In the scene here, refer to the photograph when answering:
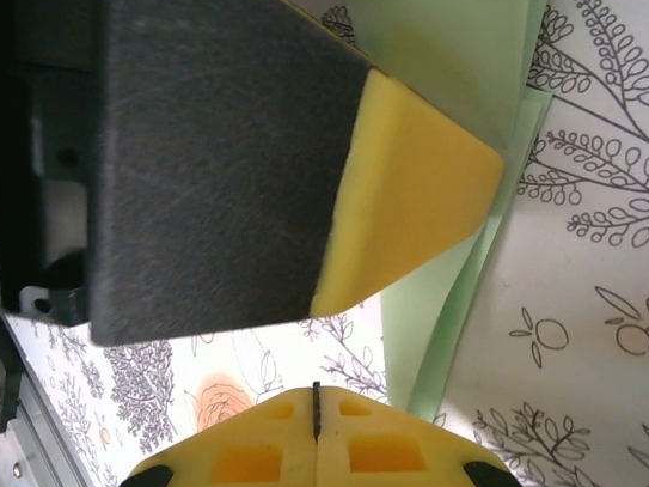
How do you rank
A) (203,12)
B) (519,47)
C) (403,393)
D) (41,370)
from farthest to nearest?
(41,370) > (403,393) > (519,47) > (203,12)

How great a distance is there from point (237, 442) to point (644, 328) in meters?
0.069

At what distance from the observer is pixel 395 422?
0.075m

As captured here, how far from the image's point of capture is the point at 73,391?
0.239 m

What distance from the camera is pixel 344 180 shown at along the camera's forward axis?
2.32 inches

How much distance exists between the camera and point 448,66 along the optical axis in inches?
3.70

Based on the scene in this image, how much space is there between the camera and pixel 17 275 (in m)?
0.071

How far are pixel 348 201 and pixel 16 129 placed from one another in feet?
0.154

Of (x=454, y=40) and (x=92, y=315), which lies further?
(x=454, y=40)

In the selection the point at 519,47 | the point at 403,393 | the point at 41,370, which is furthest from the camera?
the point at 41,370

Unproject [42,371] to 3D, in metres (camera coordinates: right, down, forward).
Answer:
(-0.164, 0.074, 0.266)

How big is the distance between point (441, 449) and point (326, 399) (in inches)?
0.91

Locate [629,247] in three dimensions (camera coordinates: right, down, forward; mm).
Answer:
(51, 1, 79)

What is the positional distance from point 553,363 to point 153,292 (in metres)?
0.073

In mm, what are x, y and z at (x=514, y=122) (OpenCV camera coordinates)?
(35, -22, 87)

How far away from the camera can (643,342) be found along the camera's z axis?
0.079m

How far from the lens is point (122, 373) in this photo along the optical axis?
201 mm

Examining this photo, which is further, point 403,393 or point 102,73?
point 403,393

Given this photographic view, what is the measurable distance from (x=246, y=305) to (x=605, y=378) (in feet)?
0.212

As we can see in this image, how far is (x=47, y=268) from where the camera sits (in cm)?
7.4

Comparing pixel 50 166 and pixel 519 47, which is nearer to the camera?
pixel 50 166

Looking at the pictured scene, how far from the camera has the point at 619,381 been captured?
82mm
